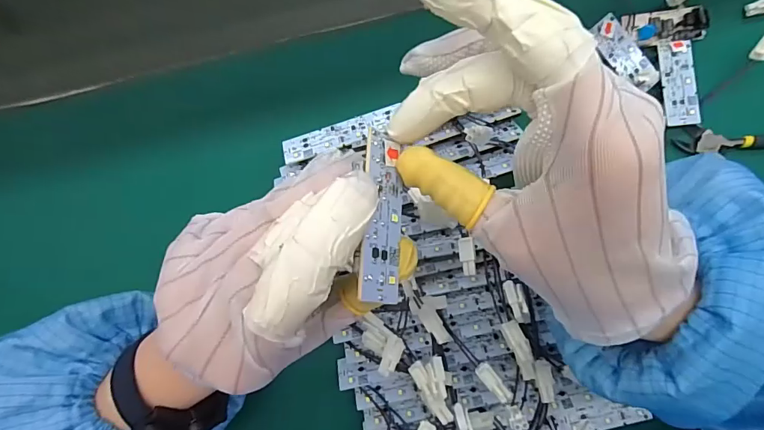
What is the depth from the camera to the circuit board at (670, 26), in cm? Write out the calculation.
Opposite edges: (622, 26), (708, 15)
Real size across the view ≈ 6.6 cm
Apparent size = sqrt((708 - 622)^2 + (26 - 15)^2) = 87 px
Focal length ≈ 430 px
Depth = focal length * real size / apparent size = 430 * 6.6 / 87 = 32.6 cm
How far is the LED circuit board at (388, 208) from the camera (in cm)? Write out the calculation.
Opposite edges: (386, 136), (378, 302)
Real size across the view ≈ 6.2 cm
Apparent size = sqrt((386 - 378)^2 + (302 - 136)^2) = 166 px
Depth = focal length * real size / apparent size = 430 * 6.2 / 166 = 16.1 cm
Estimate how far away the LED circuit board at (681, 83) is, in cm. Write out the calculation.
Opposite edges: (673, 41), (684, 125)
Real size across the view ≈ 6.5 cm
Apparent size = sqrt((684 - 673)^2 + (125 - 41)^2) = 85 px
Depth = focal length * real size / apparent size = 430 * 6.5 / 85 = 32.9 cm
